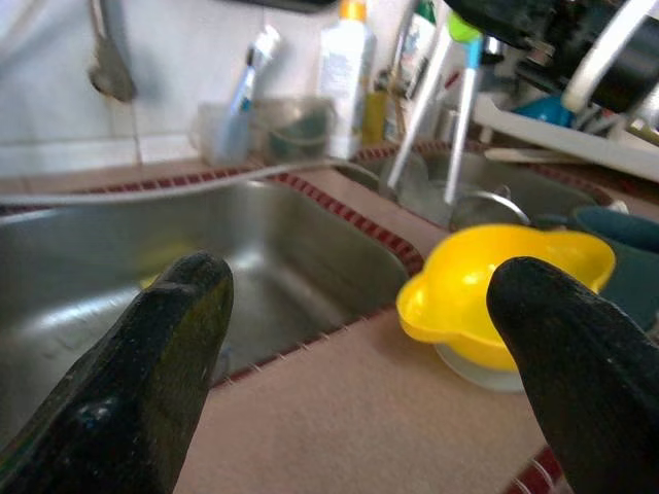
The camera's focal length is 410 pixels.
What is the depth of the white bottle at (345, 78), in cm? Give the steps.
Physical span ≈ 7.5 cm
Endpoints: (319, 76), (368, 80)
Span in pixels = sqrt((368 - 319)^2 + (80 - 76)^2) = 49 px
Distance = focal length * physical span / span in pixels = 410 * 7.5 / 49 = 62.8 cm
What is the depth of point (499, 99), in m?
0.914
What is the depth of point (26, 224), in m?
0.435
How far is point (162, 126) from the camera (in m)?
0.564
